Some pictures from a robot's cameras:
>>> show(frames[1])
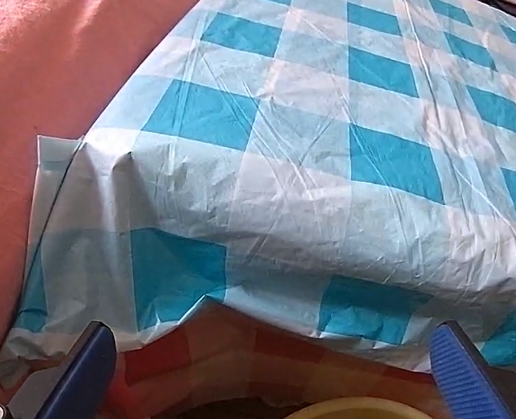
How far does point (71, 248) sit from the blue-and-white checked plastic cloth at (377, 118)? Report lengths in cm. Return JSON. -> {"value_cm": 19.9}
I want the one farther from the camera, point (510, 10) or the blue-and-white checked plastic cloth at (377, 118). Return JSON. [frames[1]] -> {"value": "point (510, 10)"}
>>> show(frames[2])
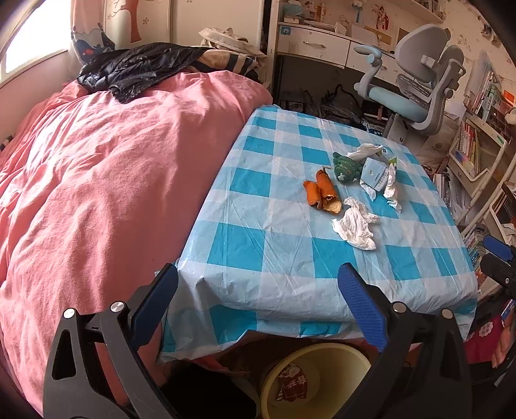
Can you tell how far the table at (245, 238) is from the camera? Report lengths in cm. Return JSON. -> {"value_cm": 21.8}
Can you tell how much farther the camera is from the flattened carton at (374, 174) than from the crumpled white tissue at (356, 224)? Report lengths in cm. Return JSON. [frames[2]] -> {"value_cm": 4.7}
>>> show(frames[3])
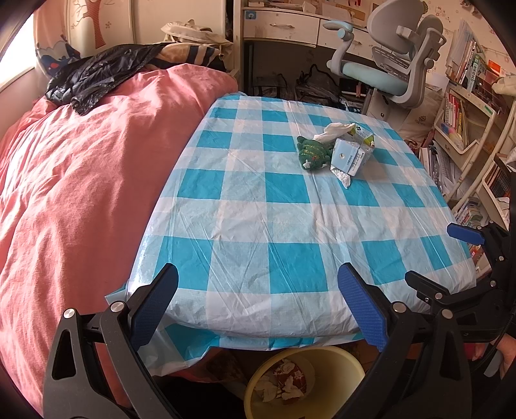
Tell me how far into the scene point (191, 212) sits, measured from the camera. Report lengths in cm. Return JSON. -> {"value_cm": 22.0}
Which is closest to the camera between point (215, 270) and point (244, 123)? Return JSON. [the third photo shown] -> {"value": "point (215, 270)"}
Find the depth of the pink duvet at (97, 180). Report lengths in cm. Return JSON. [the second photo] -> {"value_cm": 19.0}
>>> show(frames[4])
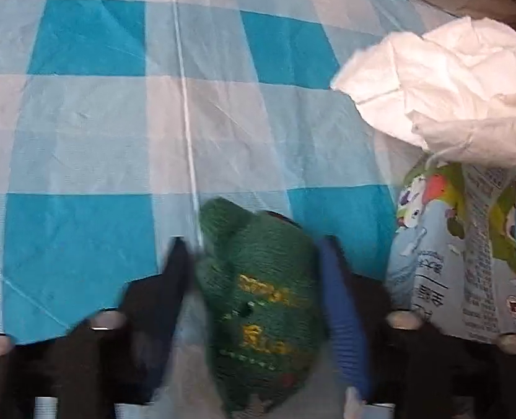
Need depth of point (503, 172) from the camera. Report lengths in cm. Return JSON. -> {"value_cm": 14.9}
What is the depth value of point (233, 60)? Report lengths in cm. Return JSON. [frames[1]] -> {"value_cm": 28.1}
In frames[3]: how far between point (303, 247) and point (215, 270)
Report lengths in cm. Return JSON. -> {"value_cm": 9.1}
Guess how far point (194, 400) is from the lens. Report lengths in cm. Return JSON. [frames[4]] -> {"value_cm": 11.0}
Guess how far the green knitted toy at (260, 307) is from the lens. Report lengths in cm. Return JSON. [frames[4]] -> {"value_cm": 10.4}
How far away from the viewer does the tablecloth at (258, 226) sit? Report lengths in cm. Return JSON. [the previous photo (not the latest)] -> {"value_cm": 21.5}
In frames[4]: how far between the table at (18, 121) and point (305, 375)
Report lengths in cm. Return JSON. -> {"value_cm": 13.6}
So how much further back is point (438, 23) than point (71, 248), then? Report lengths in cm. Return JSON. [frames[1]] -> {"value_cm": 21.1}
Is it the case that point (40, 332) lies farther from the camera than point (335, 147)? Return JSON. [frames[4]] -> {"value": false}
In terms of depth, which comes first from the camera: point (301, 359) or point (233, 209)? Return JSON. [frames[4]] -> {"value": "point (301, 359)"}
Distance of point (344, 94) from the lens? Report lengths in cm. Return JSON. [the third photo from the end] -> {"value_cm": 132.1}
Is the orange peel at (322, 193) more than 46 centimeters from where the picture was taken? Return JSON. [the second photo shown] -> {"value": false}
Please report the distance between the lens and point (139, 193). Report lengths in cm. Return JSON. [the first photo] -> {"value_cm": 21.2}
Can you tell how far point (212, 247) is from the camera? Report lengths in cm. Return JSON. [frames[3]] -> {"value_cm": 19.3}
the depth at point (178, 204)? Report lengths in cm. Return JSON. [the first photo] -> {"value_cm": 21.0}
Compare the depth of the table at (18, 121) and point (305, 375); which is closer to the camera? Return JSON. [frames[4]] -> {"value": "point (305, 375)"}
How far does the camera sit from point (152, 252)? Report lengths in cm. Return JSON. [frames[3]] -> {"value_cm": 18.2}
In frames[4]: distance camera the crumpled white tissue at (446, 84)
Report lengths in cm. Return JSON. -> {"value_cm": 10.9}
